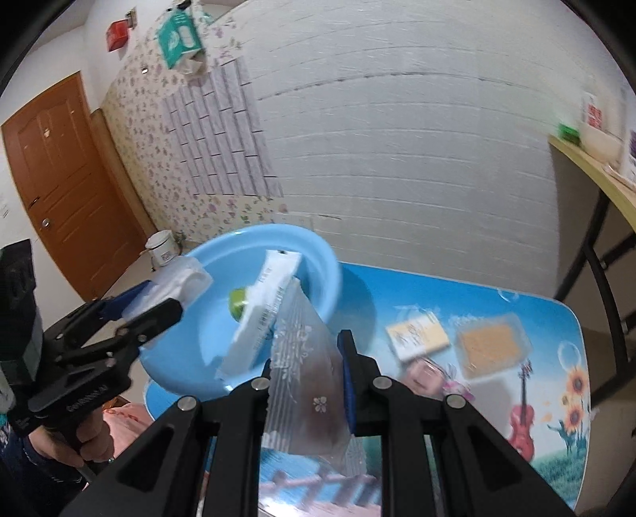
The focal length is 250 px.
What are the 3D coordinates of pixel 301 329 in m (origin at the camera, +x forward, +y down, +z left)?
(0.085, 0.020, 0.006)

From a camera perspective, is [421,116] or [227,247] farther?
[421,116]

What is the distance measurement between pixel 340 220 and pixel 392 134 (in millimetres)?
377

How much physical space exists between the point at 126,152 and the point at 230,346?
2.001 meters

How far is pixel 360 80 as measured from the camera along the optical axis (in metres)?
0.494

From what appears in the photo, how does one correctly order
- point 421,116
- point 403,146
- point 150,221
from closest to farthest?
point 421,116 < point 403,146 < point 150,221

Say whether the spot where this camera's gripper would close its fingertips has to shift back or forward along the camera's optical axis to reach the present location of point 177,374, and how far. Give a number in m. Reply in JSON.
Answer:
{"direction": "forward", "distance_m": 0.072}

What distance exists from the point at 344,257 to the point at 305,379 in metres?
0.935

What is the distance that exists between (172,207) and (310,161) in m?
1.226

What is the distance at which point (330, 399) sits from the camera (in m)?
0.078

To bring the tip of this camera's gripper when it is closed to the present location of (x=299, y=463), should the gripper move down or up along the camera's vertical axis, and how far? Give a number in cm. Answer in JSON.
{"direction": "down", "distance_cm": 14.8}

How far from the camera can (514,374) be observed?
19.5 cm

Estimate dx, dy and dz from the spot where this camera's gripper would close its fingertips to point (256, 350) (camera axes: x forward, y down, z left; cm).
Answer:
(13.6, 5.3, 7.3)

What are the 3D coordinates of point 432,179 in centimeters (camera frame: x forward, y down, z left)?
(60.3, -26.8, -32.3)

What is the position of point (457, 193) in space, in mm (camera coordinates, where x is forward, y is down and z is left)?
(588, -230, -397)

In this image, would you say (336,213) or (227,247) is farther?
(336,213)

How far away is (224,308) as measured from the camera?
35.6 centimetres

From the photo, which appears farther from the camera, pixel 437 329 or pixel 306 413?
pixel 437 329

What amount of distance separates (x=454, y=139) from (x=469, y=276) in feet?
1.551

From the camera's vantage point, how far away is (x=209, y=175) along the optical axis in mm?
1043

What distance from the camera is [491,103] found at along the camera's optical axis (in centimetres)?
36.6

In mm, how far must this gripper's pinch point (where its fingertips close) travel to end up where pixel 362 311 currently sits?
195

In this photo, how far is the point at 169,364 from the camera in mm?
223

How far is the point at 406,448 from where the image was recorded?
0.153 ft

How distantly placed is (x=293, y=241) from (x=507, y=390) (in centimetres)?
32.4

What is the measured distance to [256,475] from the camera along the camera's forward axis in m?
0.045

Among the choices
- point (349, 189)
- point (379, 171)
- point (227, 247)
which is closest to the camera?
point (227, 247)
